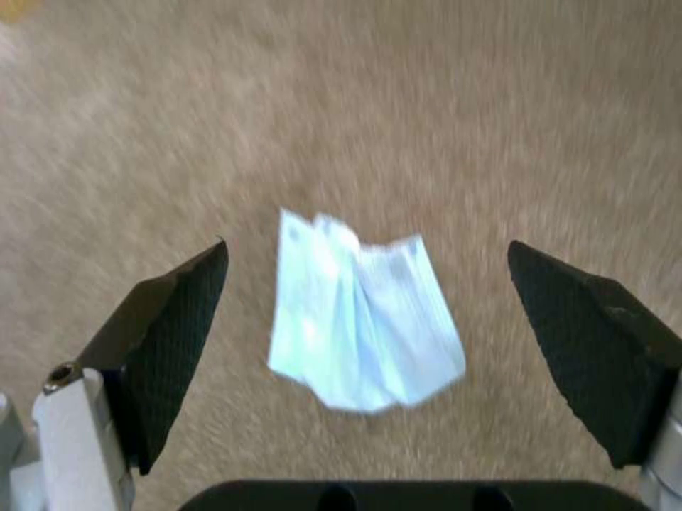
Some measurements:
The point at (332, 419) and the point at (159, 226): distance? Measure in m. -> Roughly 0.173m
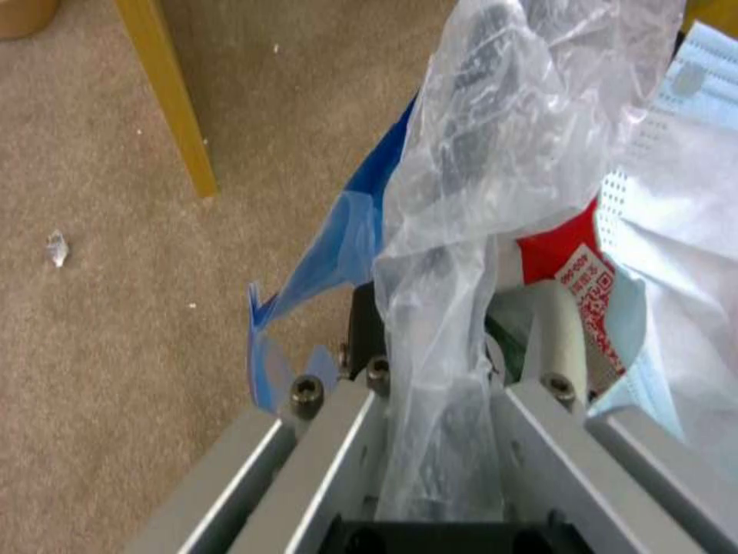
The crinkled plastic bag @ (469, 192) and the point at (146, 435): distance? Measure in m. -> Roughly 0.429m
